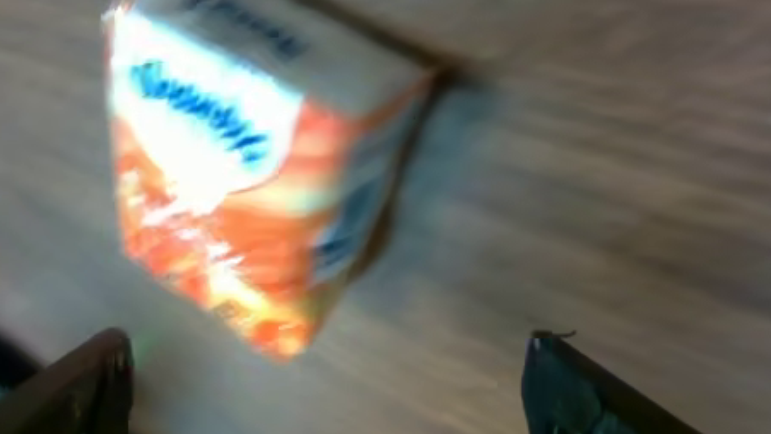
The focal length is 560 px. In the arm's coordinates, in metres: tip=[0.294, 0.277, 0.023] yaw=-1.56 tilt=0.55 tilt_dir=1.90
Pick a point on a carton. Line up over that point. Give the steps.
Carton: at (257, 195)
Going straight down, the gripper lands at: (410, 236)
Error right in the picture: about -0.017 m
Error up in the picture: about 0.023 m
Picture right, in the arm's axes = (cos(yaw), sin(yaw)) = (cos(-1.56), sin(-1.56)) = (0.011, -1.000)
Picture up, in the arm's axes = (-sin(yaw), cos(yaw)) = (1.000, 0.011)
Move = error right * picture right + error up * picture up = -0.017 * (0.011, -1.000) + 0.023 * (1.000, 0.011) = (0.023, 0.017) m
Target = tip + move = (0.294, 0.277) + (0.023, 0.017) = (0.317, 0.294) m
Distance to move = sqrt(0.023^2 + 0.017^2) = 0.029 m
Lined up before the move (within 0.02 m)? 0.029 >= 0.02, so no
